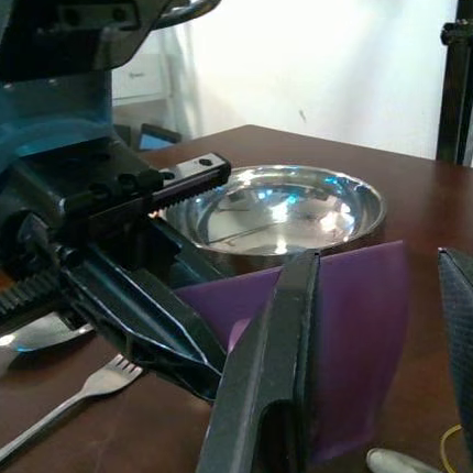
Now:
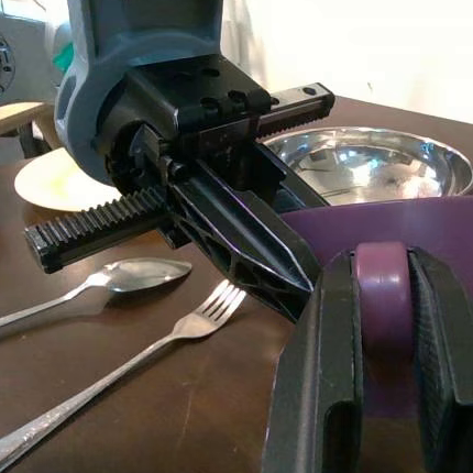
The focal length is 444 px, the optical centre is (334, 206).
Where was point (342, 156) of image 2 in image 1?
[261, 195]
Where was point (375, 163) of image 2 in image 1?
[293, 199]
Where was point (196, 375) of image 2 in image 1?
[106, 434]
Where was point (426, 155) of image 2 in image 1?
[339, 190]
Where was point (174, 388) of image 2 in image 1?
[81, 451]
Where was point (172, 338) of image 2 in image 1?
[81, 396]
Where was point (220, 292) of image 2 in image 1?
hidden
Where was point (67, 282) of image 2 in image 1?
out of view
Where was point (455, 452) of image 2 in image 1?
on the gripper
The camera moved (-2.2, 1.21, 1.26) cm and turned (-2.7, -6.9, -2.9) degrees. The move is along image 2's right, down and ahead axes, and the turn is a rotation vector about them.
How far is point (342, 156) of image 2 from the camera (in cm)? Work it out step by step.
In image 1: (261, 195)
Lens distortion: small
Corrected for the turn = (261, 195) rotated by (2.7, 6.9, 2.9) degrees = (316, 172)
Disparity in x = 316 − 342 = -26 px
Pixels from centre = 316 − 334 = -18 px
Depth = (focal length × move right − pixels from centre × move ahead) / disparity = (444 × (-2.2) − (-18) × 1.26) / (-26) = (-976.8 − (-22.68)) / (-26) = -954.12 / (-26) = 36.7 cm
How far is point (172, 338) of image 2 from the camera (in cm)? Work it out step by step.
In image 1: (81, 396)
Lens distortion: small
Corrected for the turn = (81, 396) rotated by (2.7, 6.9, 2.9) degrees = (143, 351)
Disparity in x = 143 − 172 = -29 px
Pixels from centre = 143 − 334 = -191 px
Depth = (focal length × move right − pixels from centre × move ahead) / disparity = (444 × (-2.2) − (-191) × 1.26) / (-29) = (-976.8 − (-240.66)) / (-29) = -736.14 / (-29) = 25.4 cm
